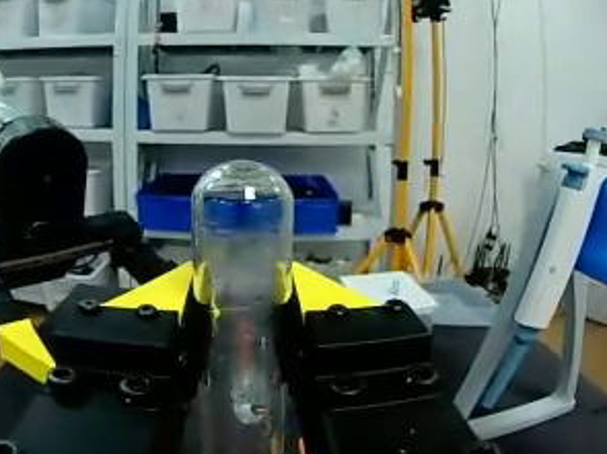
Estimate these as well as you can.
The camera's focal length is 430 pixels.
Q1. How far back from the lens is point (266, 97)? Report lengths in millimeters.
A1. 1641 millimeters

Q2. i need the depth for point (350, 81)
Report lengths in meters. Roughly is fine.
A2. 1.68 meters

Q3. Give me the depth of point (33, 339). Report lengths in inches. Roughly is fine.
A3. 7 inches

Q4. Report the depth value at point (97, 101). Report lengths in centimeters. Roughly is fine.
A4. 172 centimeters

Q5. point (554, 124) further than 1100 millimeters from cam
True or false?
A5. True

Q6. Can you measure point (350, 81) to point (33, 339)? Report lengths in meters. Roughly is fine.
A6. 1.66 meters

